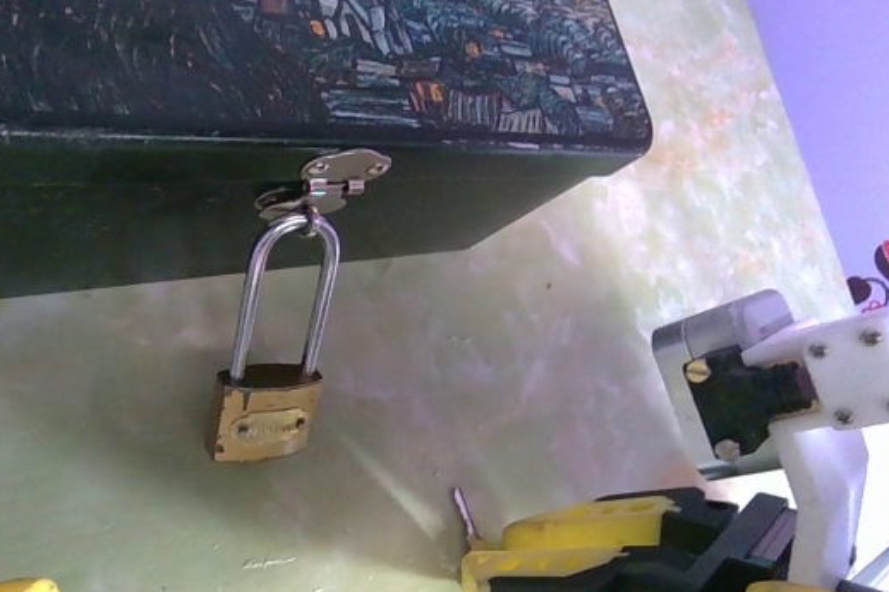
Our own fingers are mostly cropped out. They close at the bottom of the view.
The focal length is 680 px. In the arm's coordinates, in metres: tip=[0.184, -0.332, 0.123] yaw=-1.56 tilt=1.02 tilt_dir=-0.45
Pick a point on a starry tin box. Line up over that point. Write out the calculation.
Starry tin box: pixel (151, 193)
Going straight down, the gripper lands at: (157, 589)
Error right in the image: about -0.032 m
Error up in the image: about 0.073 m
Image right, in the arm's axes = (cos(yaw), sin(yaw)) = (cos(-1.56), sin(-1.56)) = (0.011, -1.000)
Image up, in the arm's axes = (-sin(yaw), cos(yaw)) = (1.000, 0.011)
Move = error right * image right + error up * image up = -0.032 * (0.011, -1.000) + 0.073 * (1.000, 0.011) = (0.073, 0.033) m
New position = tip + move = (0.184, -0.332) + (0.073, 0.033) = (0.257, -0.299) m
Length of the move = sqrt(0.073^2 + 0.033^2) = 0.080 m
Lined up to begin with (within 0.02 m)? 0.080 >= 0.02, so no
